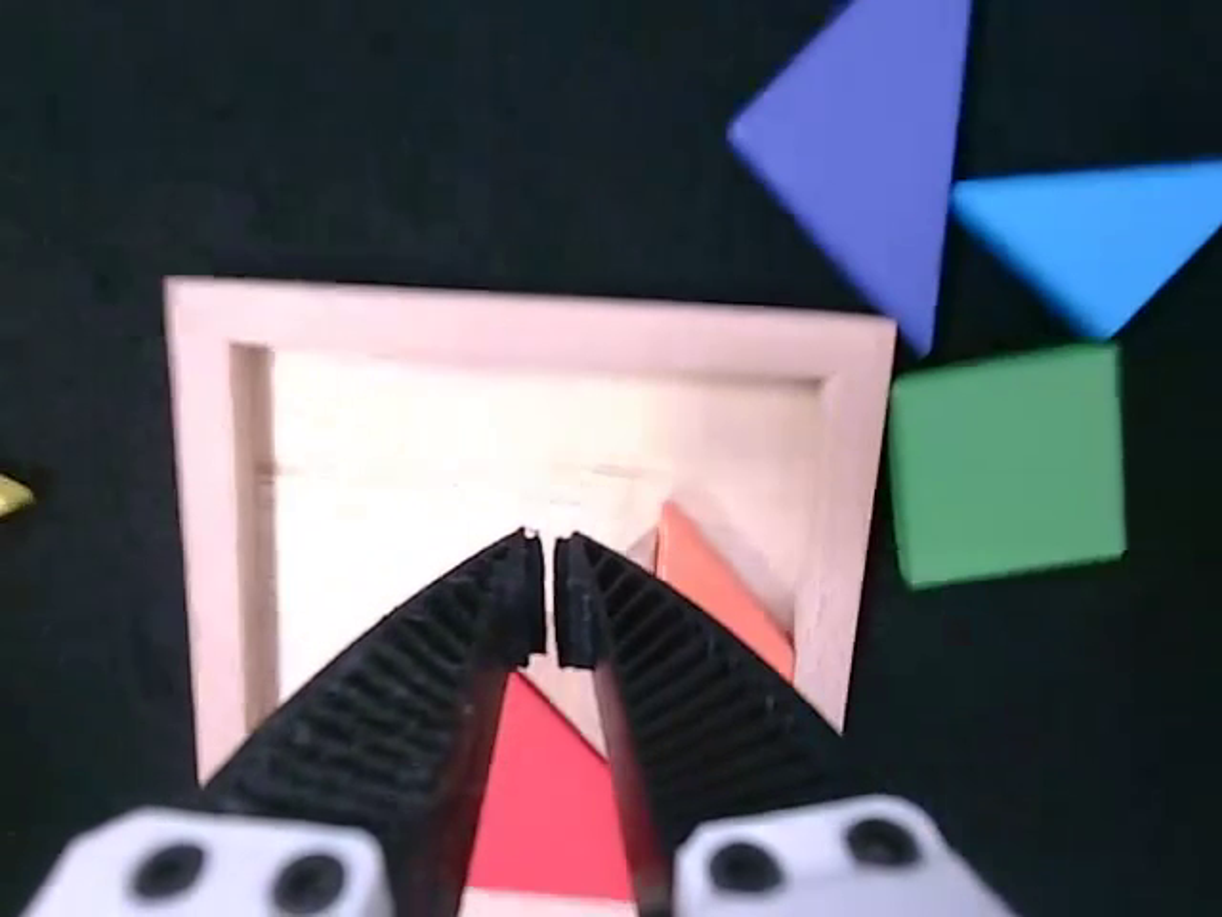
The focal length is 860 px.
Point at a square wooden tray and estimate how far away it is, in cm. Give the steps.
Position in the image: (533, 323)
Edge pixels: (181, 528), (875, 478)
Size in the image = √((875 − 181)² + (528 − 478)²) = 696 px
Real size ≈ 12.7 cm
Distance = focal length × real size ÷ size in the image = 860 × 12.7 ÷ 696 = 15.7 cm
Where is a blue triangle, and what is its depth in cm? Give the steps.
Position in the image: (1110, 232)
Edge pixels: (1085, 170), (1098, 337)
Size in the image = √((1098 − 1085)² + (337 − 170)²) = 168 px
Real size ≈ 2.7 cm
Distance = focal length × real size ÷ size in the image = 860 × 2.7 ÷ 168 = 13.8 cm
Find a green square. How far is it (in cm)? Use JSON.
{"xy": [1003, 459], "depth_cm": 14.8}
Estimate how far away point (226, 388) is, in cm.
15.7
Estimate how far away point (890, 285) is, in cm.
14.7
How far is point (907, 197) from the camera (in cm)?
14.4
